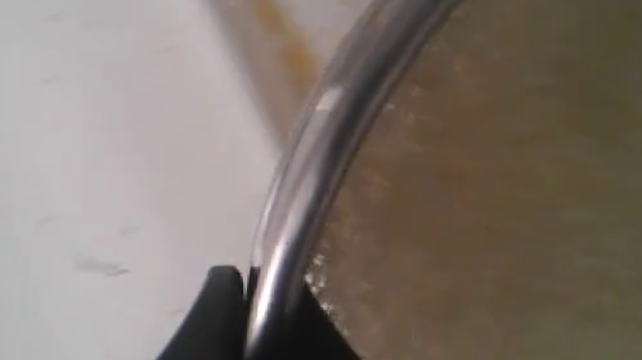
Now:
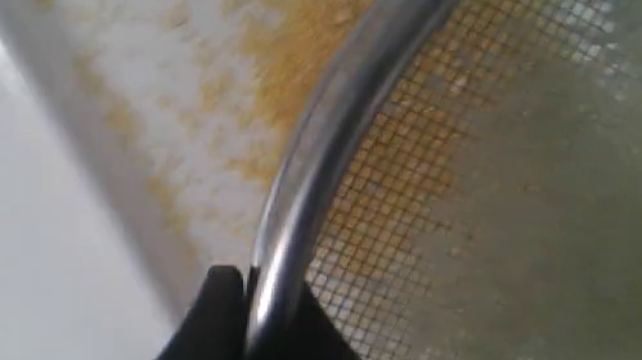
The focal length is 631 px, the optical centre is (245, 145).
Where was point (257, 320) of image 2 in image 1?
moved
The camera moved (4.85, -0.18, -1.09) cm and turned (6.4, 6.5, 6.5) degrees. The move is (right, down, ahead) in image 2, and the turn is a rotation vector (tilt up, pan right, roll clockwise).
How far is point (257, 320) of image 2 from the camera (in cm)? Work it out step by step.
Same point in image 1: it moved, so can't triangulate
Depth by eye ~ 8.8 cm
